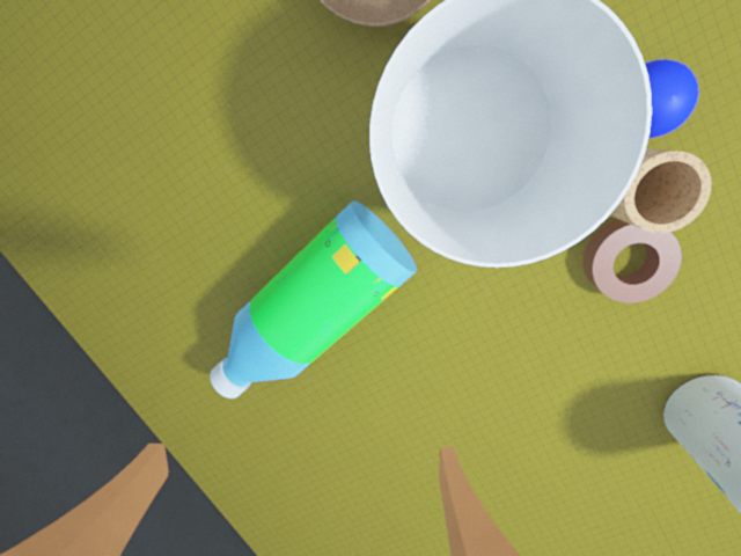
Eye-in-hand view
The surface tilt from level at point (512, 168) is 0°.
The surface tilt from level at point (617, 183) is 88°.
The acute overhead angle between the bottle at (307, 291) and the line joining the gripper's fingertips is 44°.
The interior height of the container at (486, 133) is 11.7 centimetres.
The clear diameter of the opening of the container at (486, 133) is 12.1 centimetres.
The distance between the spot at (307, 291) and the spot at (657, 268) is 25.1 centimetres.
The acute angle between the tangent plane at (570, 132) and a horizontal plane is 87°.
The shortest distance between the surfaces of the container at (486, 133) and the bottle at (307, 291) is 3.0 centimetres.
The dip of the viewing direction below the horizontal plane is 71°.
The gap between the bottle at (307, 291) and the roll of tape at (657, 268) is 12.8 centimetres.
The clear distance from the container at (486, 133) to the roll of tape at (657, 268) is 6.4 centimetres.
